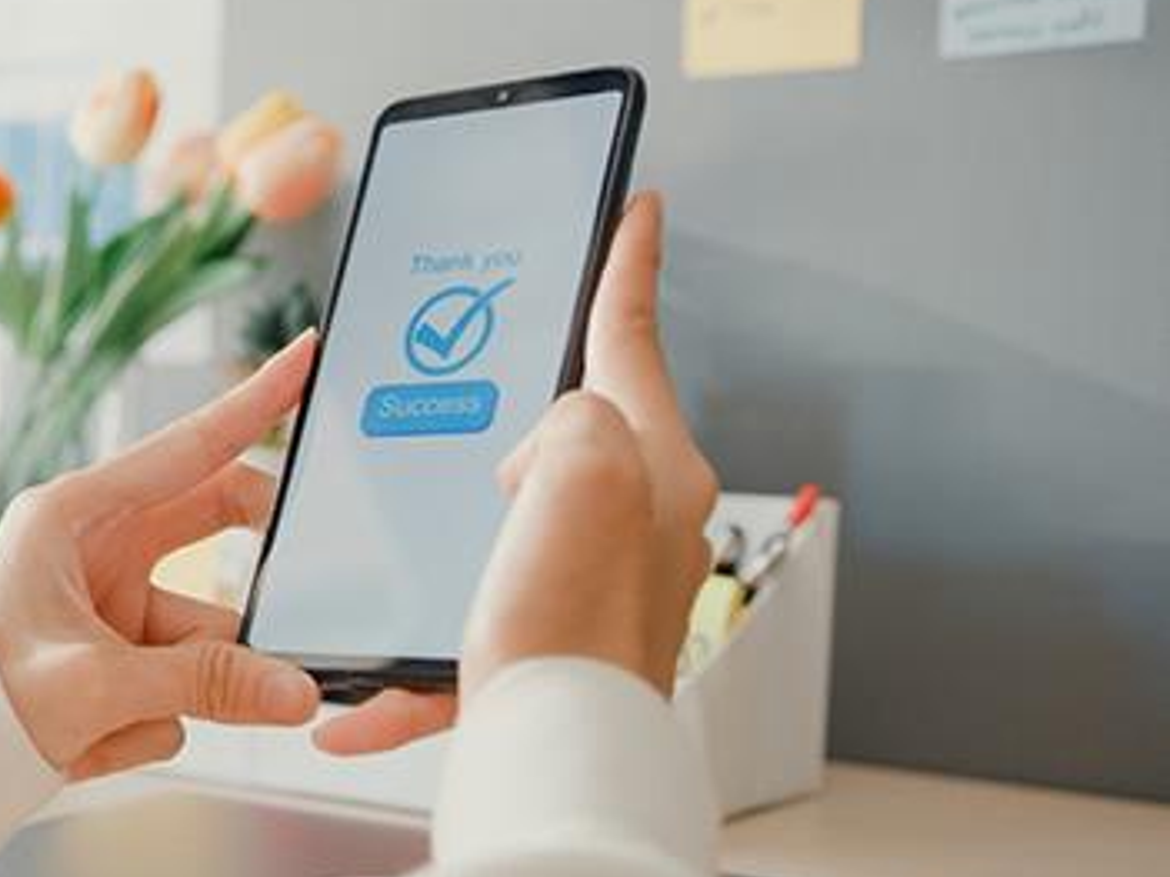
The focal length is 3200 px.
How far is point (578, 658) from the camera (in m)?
0.678
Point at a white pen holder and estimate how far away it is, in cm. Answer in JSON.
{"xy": [718, 701], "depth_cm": 107.1}
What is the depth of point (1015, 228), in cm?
115.2
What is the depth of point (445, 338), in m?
0.941
